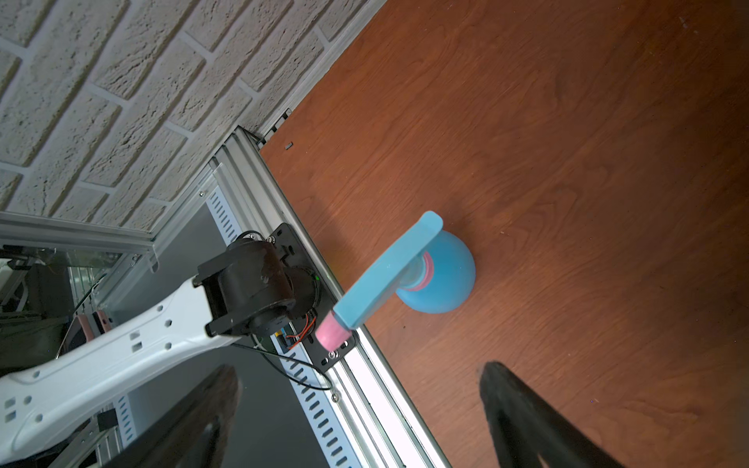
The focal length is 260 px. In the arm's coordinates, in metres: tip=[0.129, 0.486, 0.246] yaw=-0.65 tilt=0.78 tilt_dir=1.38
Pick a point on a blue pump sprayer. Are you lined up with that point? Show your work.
Blue pump sprayer: pixel (425, 268)
Where the gripper would land if lowered straight down: (442, 320)
Offset right in the image ≈ 0.010 m, ignoring height (the point only appears left of the landing spot because of the viewpoint)
Offset up in the image ≈ 0.043 m
Image right, in the arm's axes = (cos(yaw), sin(yaw)) = (cos(-0.65), sin(-0.65)) = (0.796, -0.605)
Image up, in the arm's axes = (-sin(yaw), cos(yaw)) = (0.605, 0.796)
Move = offset right × image right + offset up × image up = 0.010 × (0.796, -0.605) + 0.043 × (0.605, 0.796) = (0.034, 0.028) m
Target = tip + move = (0.129, 0.486) + (0.034, 0.028) = (0.163, 0.514) m
Distance to move = √(0.034² + 0.028²) = 0.044 m
Lined up (within 0.02 m)? 0.044 ≥ 0.02, so no
